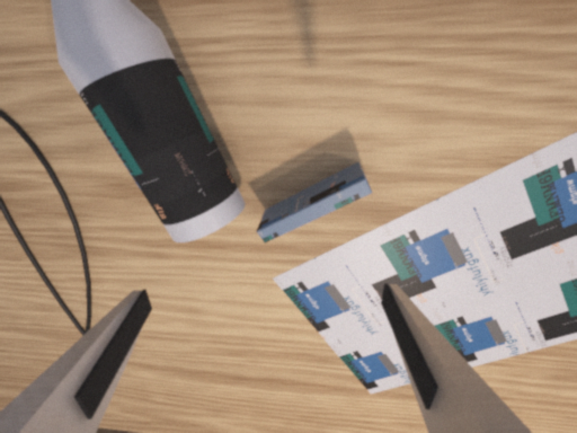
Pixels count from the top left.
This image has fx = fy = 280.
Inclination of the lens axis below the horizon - 62°
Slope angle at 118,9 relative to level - 64°
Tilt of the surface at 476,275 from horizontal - 0°
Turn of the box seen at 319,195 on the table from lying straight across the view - 31°
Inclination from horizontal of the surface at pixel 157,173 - 4°
